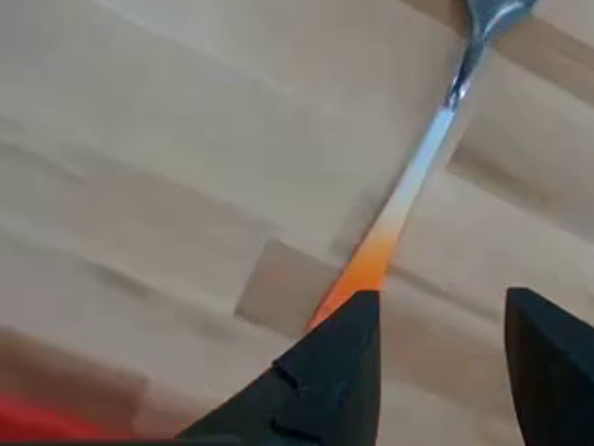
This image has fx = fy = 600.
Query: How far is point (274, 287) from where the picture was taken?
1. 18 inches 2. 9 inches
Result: 2.
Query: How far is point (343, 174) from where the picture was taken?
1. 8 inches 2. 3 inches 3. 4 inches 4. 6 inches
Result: 1.
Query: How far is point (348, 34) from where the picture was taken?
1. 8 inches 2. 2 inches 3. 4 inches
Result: 1.
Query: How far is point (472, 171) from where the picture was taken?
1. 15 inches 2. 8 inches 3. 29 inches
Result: 2.
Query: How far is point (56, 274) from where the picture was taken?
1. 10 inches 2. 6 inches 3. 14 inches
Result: 1.
